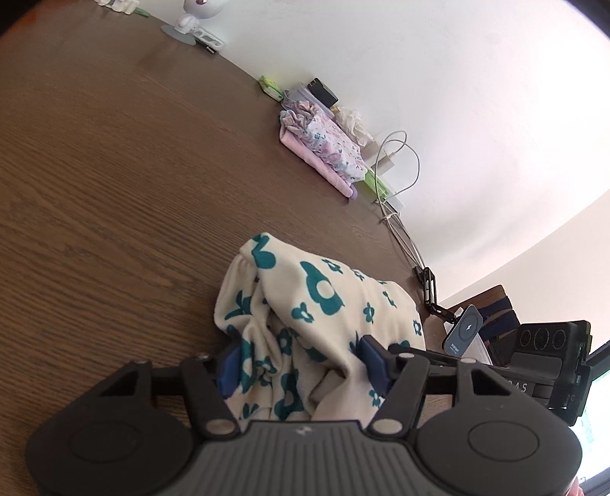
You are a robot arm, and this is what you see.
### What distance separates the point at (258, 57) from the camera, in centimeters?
~52.9 centimeters

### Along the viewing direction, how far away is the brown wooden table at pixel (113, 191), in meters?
~0.152 meters

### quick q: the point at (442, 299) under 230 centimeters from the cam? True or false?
true

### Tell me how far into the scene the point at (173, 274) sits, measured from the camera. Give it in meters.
~0.158 meters

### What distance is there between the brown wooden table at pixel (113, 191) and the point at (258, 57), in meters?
~0.545 meters

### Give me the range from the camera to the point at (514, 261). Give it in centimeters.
~110.5 centimeters

